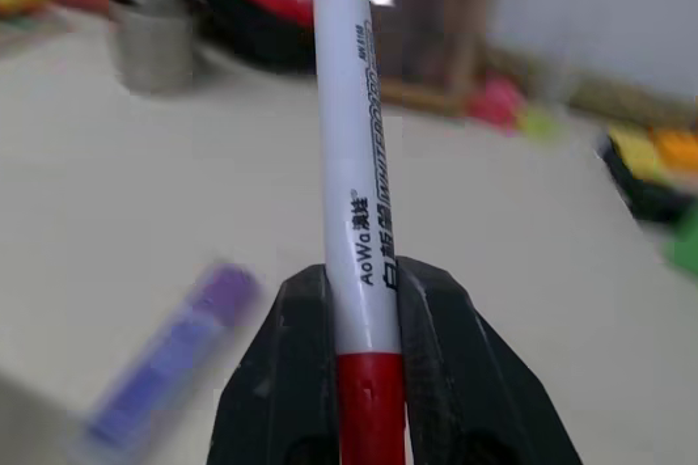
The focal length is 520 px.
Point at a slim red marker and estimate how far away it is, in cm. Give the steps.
Location: (358, 198)
Edges: (325, 250), (393, 246)
Apparent span = sqrt((393 - 325)^2 + (250 - 246)^2) = 68 px
Real span ≈ 1.3 cm
Depth = focal length * real span / apparent span = 520 * 1.3 / 68 = 9.9 cm
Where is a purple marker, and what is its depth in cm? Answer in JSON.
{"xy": [113, 444], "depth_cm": 20.9}
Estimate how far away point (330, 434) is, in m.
0.06
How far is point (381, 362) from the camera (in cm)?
8.6
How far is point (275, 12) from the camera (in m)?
0.45
